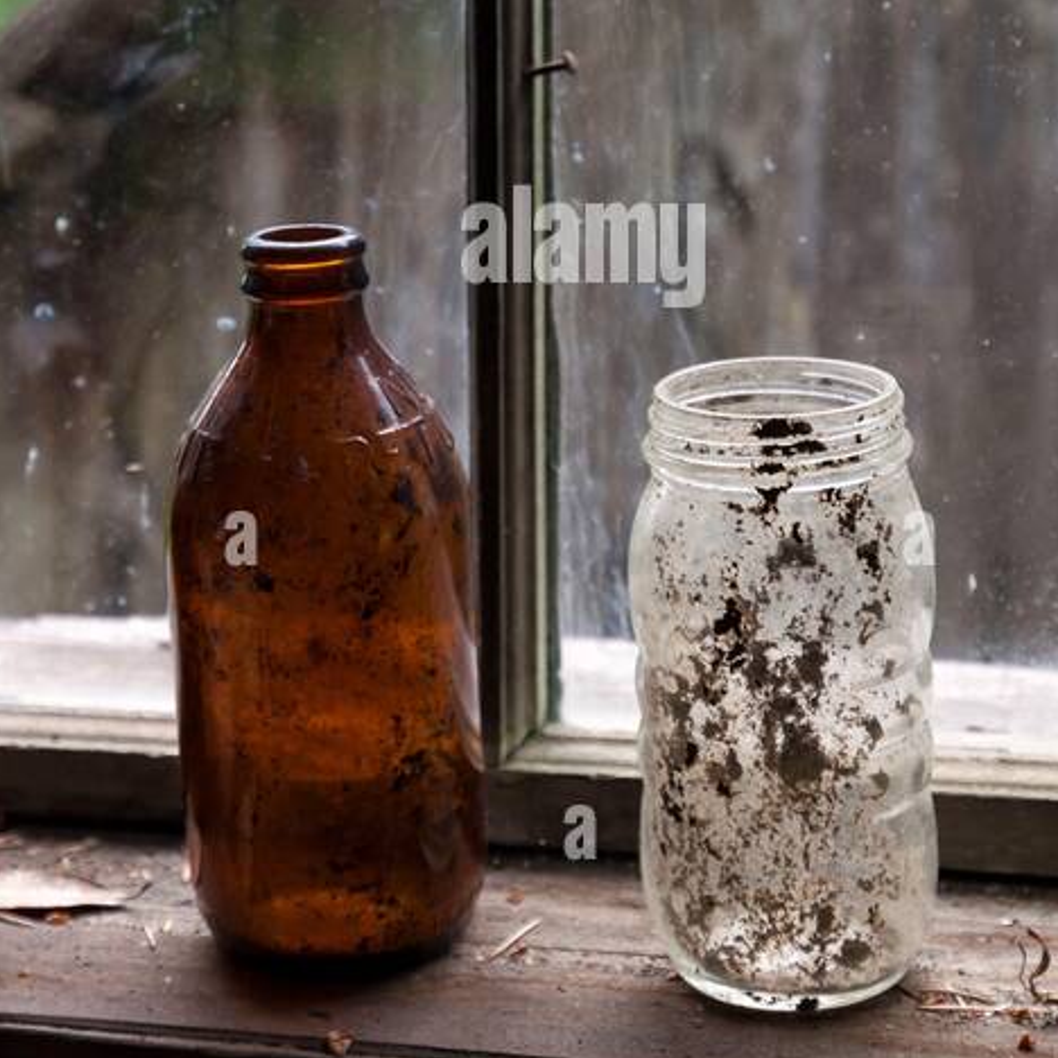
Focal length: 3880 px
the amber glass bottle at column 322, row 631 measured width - 0.059 meters
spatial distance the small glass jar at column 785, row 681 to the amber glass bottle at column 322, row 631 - 0.094 meters
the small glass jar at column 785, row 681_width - 0.057 meters
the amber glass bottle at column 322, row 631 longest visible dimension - 0.147 meters
